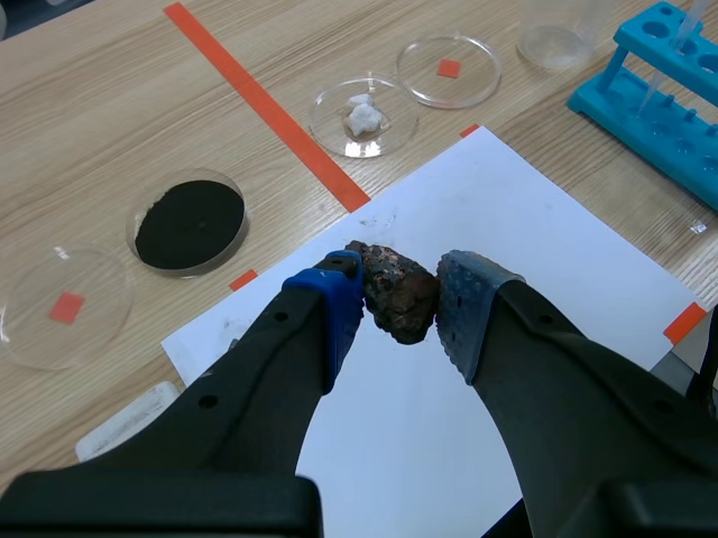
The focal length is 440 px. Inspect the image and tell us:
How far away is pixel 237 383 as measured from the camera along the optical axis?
7.7cm

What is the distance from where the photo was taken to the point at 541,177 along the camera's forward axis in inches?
13.38

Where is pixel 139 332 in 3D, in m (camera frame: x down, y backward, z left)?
(0.037, -0.294, 0.150)

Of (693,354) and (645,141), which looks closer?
(693,354)

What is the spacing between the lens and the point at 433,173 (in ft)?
1.131

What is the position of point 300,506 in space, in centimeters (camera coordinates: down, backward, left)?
(2.5, -4.7, 0.7)

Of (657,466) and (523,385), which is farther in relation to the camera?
(523,385)

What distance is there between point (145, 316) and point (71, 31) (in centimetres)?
33.9

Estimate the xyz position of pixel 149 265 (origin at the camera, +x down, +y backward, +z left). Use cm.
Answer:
(-0.8, -31.3, 15.2)

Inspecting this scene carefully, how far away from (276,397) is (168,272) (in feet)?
0.847

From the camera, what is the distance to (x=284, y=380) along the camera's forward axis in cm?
8.7

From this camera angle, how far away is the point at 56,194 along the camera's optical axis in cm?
34.8

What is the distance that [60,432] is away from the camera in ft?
0.877

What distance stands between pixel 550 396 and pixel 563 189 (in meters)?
0.290

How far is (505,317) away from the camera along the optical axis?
0.097 metres

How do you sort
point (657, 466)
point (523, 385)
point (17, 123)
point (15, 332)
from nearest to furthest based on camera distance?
1. point (657, 466)
2. point (523, 385)
3. point (15, 332)
4. point (17, 123)

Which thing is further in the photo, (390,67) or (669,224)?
(390,67)

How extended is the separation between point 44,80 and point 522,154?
43.7 cm

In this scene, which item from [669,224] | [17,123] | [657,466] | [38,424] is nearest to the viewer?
[657,466]

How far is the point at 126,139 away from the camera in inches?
14.63

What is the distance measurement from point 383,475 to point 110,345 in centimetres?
19.6

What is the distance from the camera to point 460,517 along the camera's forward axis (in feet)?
0.787

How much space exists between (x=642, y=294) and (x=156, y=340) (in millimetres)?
326
